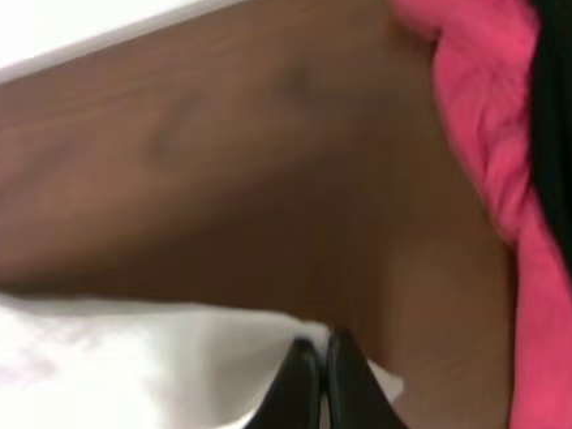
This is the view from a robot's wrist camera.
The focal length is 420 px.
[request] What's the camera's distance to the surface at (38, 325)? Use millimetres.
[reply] 257 millimetres
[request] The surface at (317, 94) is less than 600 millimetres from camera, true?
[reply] Yes
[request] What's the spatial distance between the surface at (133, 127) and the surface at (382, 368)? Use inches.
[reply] 8.4 inches
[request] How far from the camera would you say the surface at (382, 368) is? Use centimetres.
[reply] 22.3 centimetres
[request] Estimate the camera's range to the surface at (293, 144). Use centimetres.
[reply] 26.0 centimetres
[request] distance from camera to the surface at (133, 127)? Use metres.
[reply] 0.282 metres
